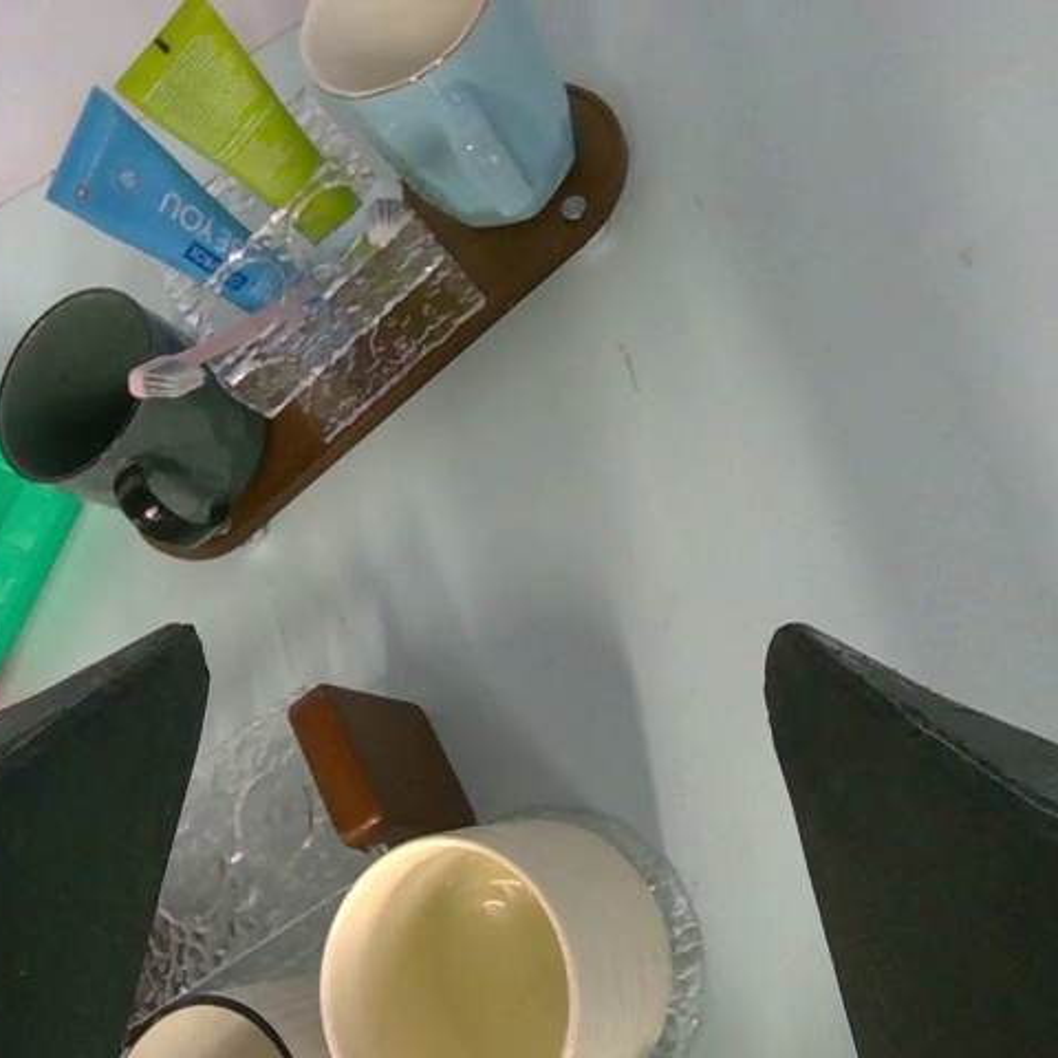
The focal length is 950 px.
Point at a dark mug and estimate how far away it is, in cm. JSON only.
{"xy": [84, 397], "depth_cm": 44.9}
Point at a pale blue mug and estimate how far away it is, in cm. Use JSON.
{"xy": [459, 100], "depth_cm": 34.1}
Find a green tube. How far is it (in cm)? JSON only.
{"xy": [225, 91], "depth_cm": 35.5}
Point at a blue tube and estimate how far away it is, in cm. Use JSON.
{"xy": [137, 199], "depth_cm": 35.9}
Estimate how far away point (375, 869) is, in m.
0.30
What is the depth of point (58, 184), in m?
0.34
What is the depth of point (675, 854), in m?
0.35
